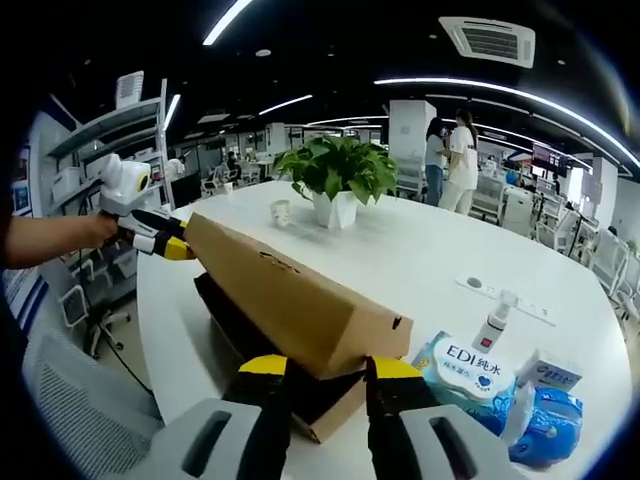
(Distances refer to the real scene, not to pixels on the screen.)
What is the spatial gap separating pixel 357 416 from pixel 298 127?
710.8 cm

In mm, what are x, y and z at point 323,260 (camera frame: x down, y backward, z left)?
(9, -513, 18)

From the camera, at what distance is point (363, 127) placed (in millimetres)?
5372

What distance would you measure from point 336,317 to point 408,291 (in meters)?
0.349

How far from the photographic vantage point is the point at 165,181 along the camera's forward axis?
137.2 cm

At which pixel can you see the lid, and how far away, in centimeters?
[290, 295], 10.4 centimeters

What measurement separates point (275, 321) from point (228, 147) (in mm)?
7399

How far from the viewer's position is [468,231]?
679 millimetres

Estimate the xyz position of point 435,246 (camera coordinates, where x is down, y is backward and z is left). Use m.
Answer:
(-0.031, -0.569, -0.308)

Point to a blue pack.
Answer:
(546, 420)

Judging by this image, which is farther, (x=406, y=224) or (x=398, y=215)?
(x=398, y=215)

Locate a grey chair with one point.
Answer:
[90,400]

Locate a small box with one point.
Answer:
(550, 372)

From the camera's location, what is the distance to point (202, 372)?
0.233 m

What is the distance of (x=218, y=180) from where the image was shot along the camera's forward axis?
454.7cm

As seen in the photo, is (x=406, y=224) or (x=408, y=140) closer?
(x=406, y=224)

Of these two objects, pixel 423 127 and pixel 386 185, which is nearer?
pixel 386 185

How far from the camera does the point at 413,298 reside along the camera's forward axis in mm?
379

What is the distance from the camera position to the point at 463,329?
0.975ft

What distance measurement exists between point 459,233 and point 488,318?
0.547 m

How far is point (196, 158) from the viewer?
495.7 cm
